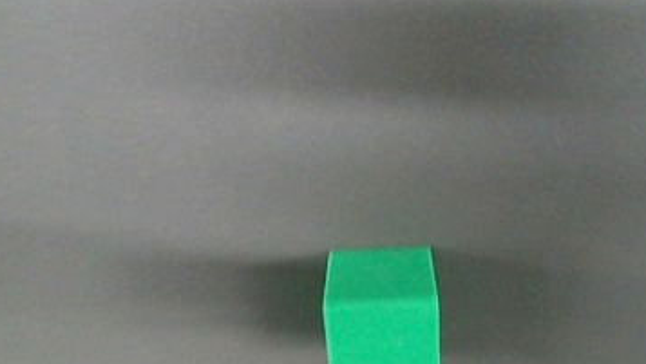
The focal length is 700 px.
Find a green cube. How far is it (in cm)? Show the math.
Position in the image: (380, 299)
Edge pixels: (324, 325), (438, 320)
Apparent span = sqrt((438 - 324)**2 + (325 - 320)**2) = 114 px
Real span ~ 3.5 cm
Distance = focal length * real span / apparent span = 700 * 3.5 / 114 = 21.5 cm
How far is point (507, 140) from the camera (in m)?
0.23
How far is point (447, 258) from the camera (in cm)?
24.5
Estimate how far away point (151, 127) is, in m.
0.23
